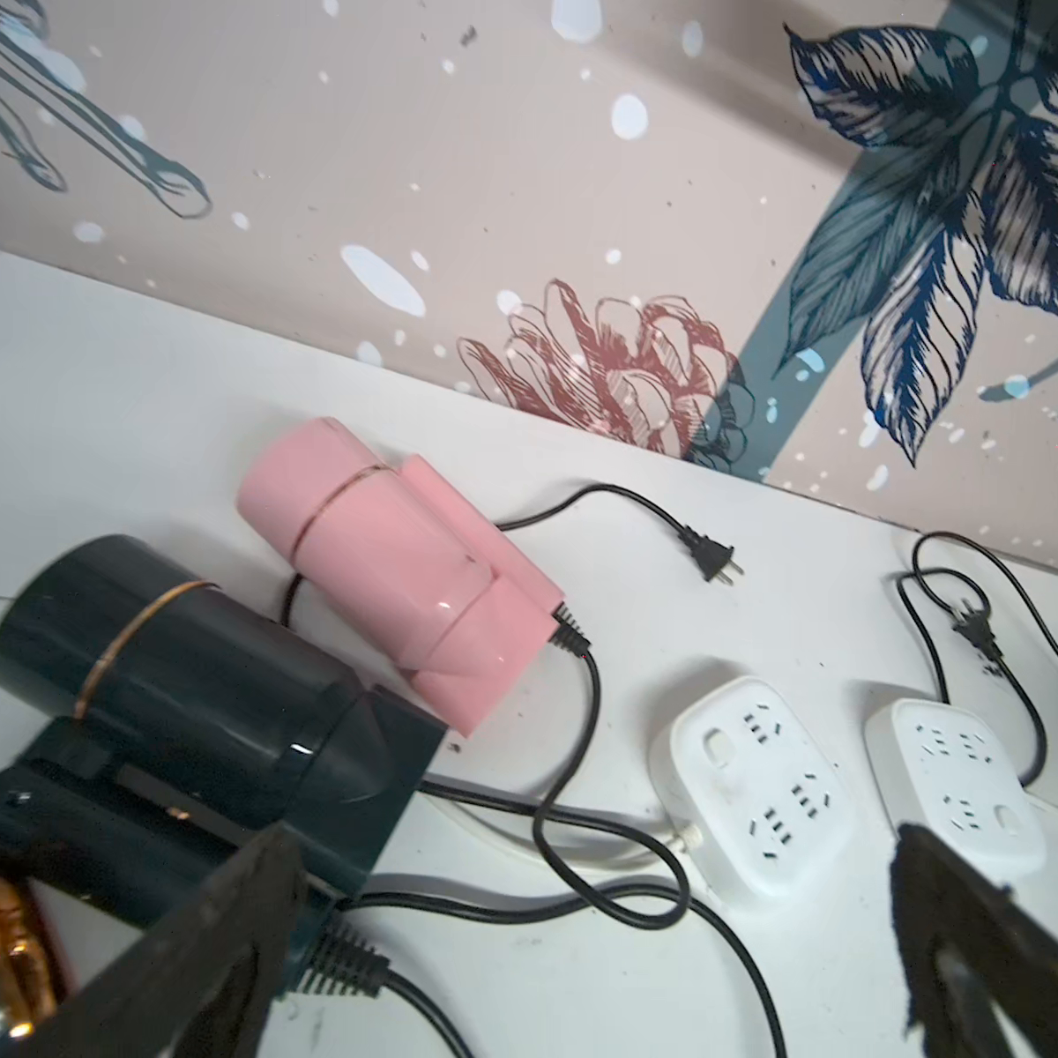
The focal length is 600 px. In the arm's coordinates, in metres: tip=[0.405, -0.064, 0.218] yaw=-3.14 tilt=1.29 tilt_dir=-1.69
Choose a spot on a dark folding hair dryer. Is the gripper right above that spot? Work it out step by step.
Dark folding hair dryer: at (188, 675)
Where the gripper would land: (391, 1034)
Gap right in the image ≈ -0.103 m
Gap up in the image ≈ 0.084 m
Image right, in the arm's axes = (cos(yaw), sin(yaw)) = (cos(-3.14), sin(-3.14)) = (-1.000, -0.002)
Image up, in the arm's axes = (-sin(yaw), cos(yaw)) = (0.002, -1.000)
Move = gap right * image right + gap up * image up = -0.103 * (-1.000, -0.002) + 0.084 * (0.002, -1.000) = (0.103, -0.084) m
Target = tip + move = (0.405, -0.064) + (0.103, -0.084) = (0.508, -0.148) m
Length of the move = sqrt(0.103^2 + (-0.084)^2) = 0.133 m
Lined up (within 0.02 m)? 0.133 >= 0.02, so no
